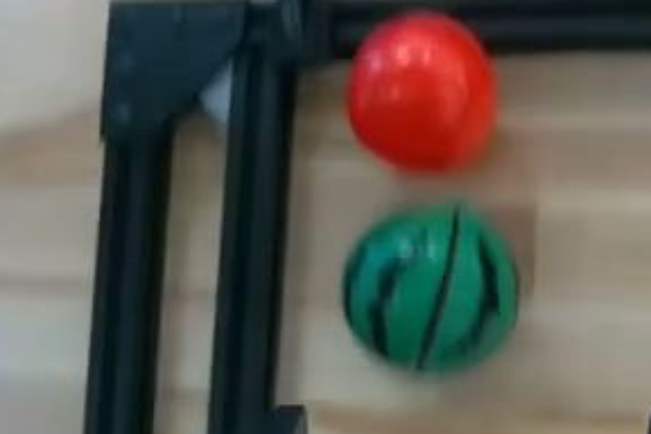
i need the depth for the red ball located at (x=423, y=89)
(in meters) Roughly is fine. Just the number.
0.25

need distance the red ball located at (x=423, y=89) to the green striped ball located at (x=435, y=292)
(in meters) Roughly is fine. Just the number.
0.07

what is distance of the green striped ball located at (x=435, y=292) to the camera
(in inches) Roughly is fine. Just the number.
9

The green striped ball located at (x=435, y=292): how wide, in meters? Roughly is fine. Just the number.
0.06

